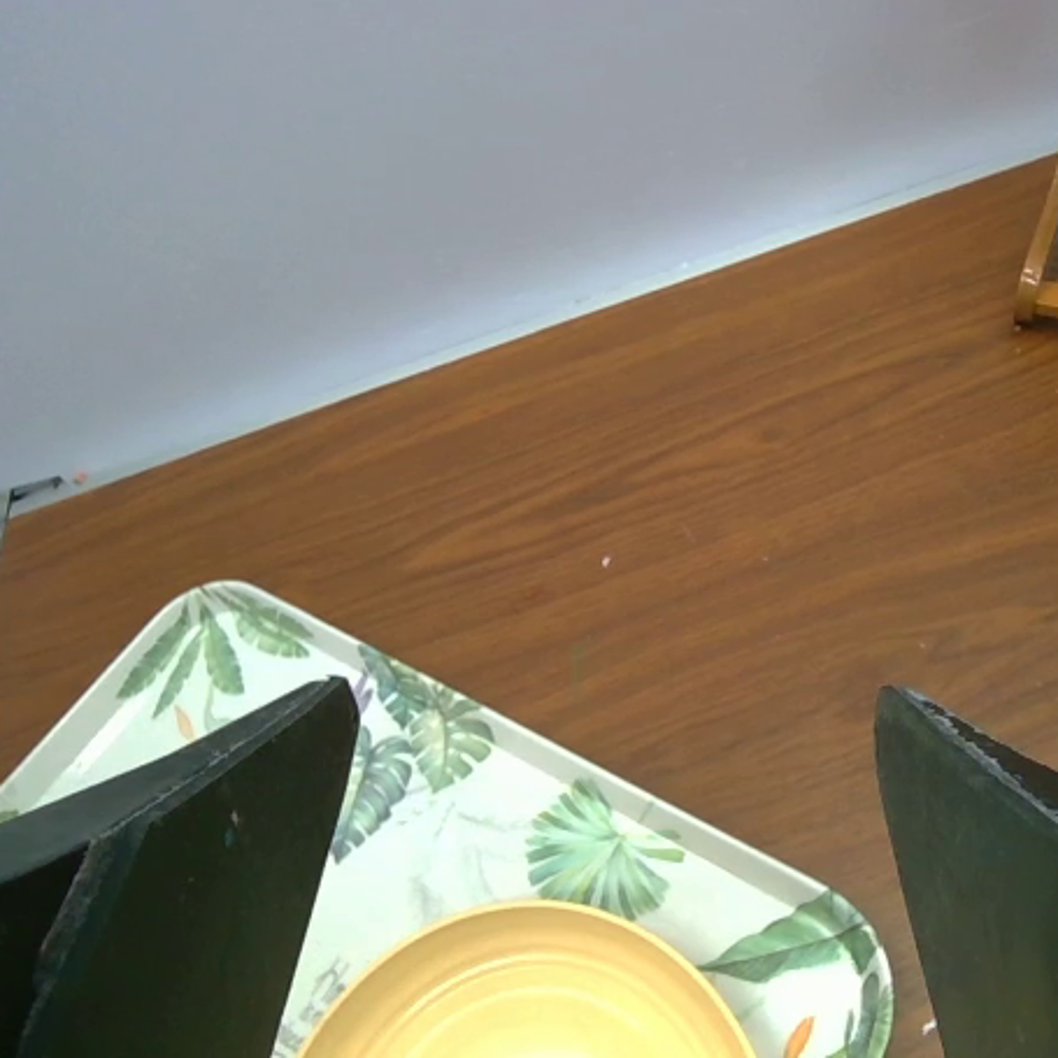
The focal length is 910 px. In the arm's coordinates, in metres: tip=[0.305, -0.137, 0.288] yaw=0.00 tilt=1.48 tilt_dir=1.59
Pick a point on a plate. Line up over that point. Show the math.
Plate: at (535, 1003)
Where the gripper would land: (771, 1011)
Error right in the picture ≈ -0.094 m
Error up in the picture ≈ 0.005 m
Picture right, in the arm's axes = (cos(yaw), sin(yaw)) = (cos(0.00), sin(0.00)) = (1.000, 0.000)
Picture up, in the arm's axes = (-sin(yaw), cos(yaw)) = (0.000, 1.000)
Move = error right · picture right + error up · picture up = -0.094 · (1.000, 0.000) + 0.005 · (0.000, 1.000) = (-0.094, 0.005) m
Target = tip + move = (0.305, -0.137) + (-0.094, 0.005) = (0.211, -0.132) m
Length of the move = √((-0.094)² + 0.005²) = 0.094 m
Lined up already (within 0.02 m)? 0.094 ≥ 0.02, so no
